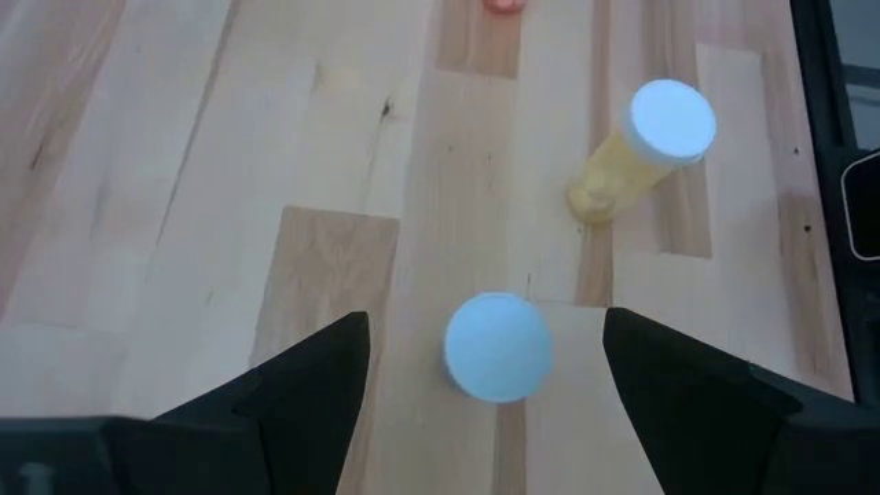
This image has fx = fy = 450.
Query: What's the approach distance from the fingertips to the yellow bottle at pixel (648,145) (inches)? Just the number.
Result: 1.5
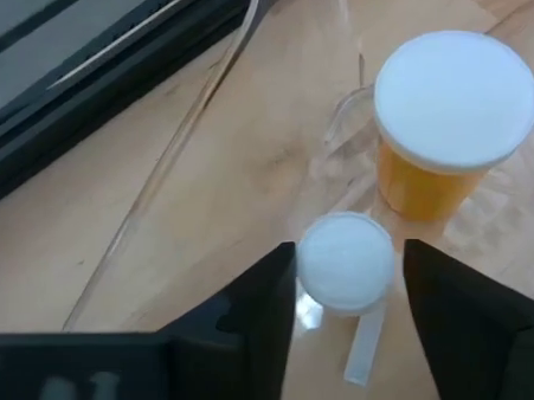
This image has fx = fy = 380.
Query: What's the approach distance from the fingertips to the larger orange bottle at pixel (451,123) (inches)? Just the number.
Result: 0.5
